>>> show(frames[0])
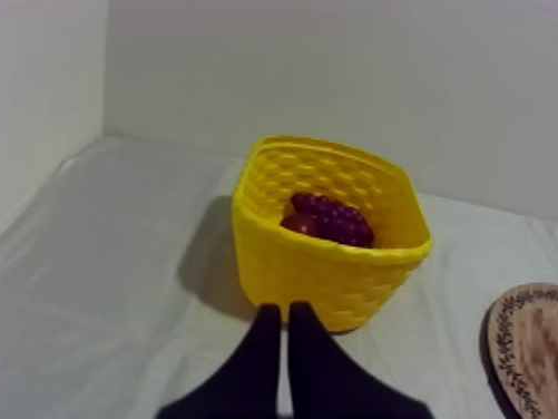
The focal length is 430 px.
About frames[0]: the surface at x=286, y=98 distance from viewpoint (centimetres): 66.7
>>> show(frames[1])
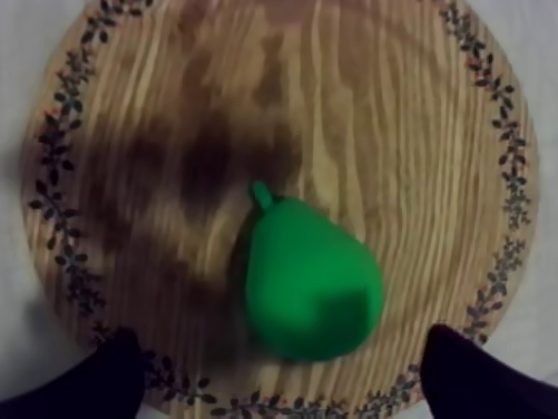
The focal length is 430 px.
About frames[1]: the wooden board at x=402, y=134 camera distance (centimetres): 25.0
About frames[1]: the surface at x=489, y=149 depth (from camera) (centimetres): 25.3
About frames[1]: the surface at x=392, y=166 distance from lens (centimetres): 24.9
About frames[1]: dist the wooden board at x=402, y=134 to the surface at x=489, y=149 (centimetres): 6.2
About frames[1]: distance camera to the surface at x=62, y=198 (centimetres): 22.1
